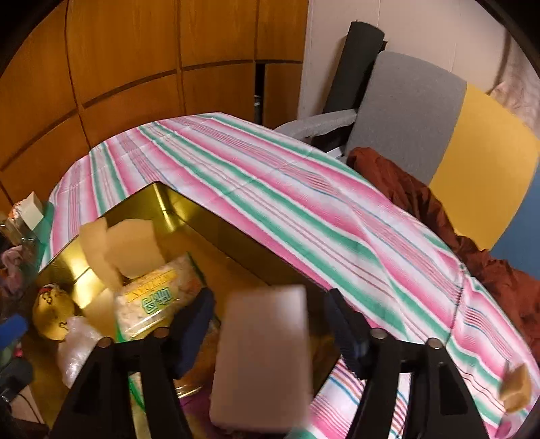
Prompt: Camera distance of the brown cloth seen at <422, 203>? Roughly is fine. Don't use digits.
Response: Thirty-two centimetres.

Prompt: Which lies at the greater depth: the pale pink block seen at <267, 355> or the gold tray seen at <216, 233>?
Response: The gold tray.

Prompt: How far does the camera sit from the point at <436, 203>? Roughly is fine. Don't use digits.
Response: Thirty centimetres.

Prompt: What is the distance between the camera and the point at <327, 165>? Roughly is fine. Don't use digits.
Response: Thirty-three centimetres.

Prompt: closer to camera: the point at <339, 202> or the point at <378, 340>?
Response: The point at <378, 340>.

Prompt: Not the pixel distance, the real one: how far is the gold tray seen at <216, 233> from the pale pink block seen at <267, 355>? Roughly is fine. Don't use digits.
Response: Fourteen centimetres.

